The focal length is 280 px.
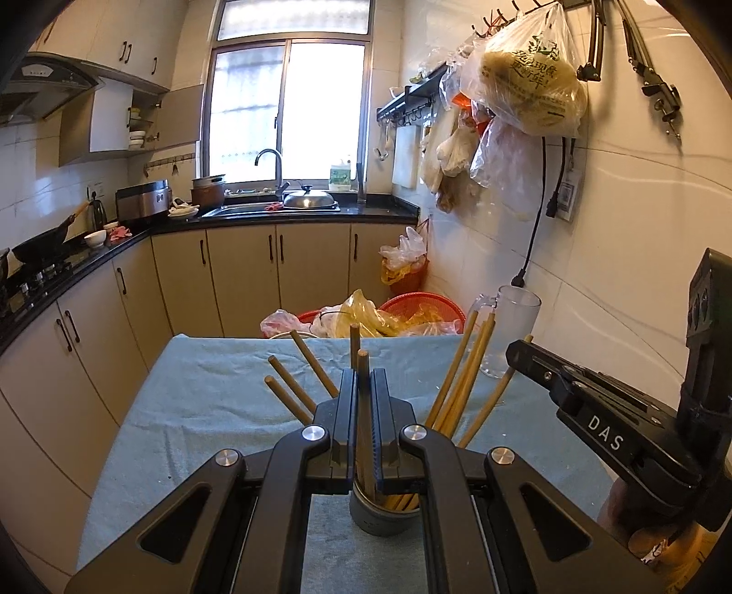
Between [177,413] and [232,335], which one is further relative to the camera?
[232,335]

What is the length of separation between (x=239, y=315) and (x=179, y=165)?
3.796 feet

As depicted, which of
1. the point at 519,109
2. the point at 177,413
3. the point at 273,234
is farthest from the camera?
the point at 273,234

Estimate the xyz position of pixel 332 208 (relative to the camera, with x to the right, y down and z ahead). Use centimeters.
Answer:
(-17.0, -51.2, 143.4)

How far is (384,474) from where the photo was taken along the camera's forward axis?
6.5cm

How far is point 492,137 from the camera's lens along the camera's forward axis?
1.686 ft

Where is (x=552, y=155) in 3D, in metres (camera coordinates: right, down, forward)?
(0.428, -0.341, 0.469)

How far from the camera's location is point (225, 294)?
1396mm

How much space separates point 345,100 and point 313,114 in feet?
0.814

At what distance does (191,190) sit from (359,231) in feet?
3.664

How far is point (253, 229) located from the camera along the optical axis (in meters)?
1.267

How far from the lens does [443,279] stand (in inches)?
44.77

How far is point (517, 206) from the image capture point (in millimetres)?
563

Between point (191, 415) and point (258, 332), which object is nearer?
point (191, 415)

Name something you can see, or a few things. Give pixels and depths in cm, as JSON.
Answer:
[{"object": "grey cup", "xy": [379, 518], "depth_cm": 19.0}, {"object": "table", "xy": [206, 402], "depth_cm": 35.4}, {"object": "dark chopstick", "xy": [363, 361], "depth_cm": 12.3}]

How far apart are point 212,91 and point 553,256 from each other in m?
2.215

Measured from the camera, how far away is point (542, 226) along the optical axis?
55.6cm

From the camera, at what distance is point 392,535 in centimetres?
22.0
